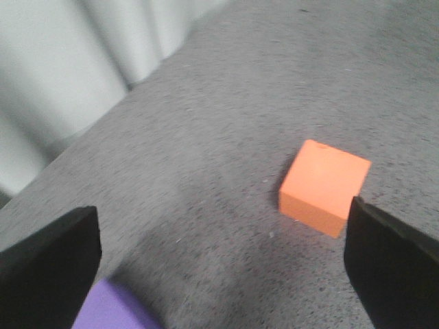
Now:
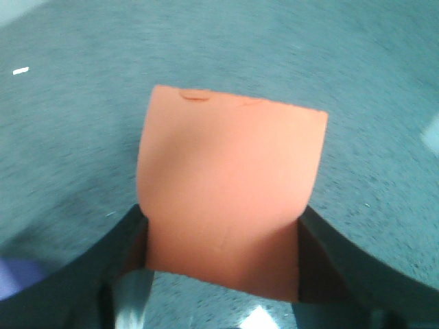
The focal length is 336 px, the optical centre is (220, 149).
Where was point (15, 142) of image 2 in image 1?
[110, 198]
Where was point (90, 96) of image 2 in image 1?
[155, 155]
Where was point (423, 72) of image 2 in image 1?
[414, 71]
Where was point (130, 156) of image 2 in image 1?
[190, 190]
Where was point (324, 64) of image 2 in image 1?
[325, 88]
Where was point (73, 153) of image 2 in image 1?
[150, 197]
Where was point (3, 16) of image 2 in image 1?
[90, 119]
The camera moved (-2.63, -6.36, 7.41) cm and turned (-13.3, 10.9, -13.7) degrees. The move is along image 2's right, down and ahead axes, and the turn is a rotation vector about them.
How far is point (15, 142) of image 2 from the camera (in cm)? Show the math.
Match in image 1: (110, 198)
Lens distortion: small
Without the rotation = (110, 198) rotated by (13.3, -10.9, 13.7) degrees = (34, 83)
Parallax in y = 83 − 142 = -59 px
Pixels from centre = 83 − 149 = -66 px
Depth = (focal length × move down − pixels from centre × move ahead) / parallax = (336 × (-6.36) − (-66) × 7.41) / (-59) = (-2136.96 − (-489.06)) / (-59) = -1647.9 / (-59) = 27.9 cm
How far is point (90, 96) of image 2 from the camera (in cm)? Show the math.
Match in image 1: (155, 155)
Lens distortion: small
Without the rotation = (155, 155) rotated by (13.3, -10.9, 13.7) degrees = (93, 49)
Parallax in y = 49 − 96 = -47 px
Pixels from centre = 49 − 149 = -100 px
Depth = (focal length × move down − pixels from centre × move ahead) / parallax = (336 × (-6.36) − (-100) × 7.41) / (-47) = (-2136.96 − (-741)) / (-47) = -1395.96 / (-47) = 29.7 cm
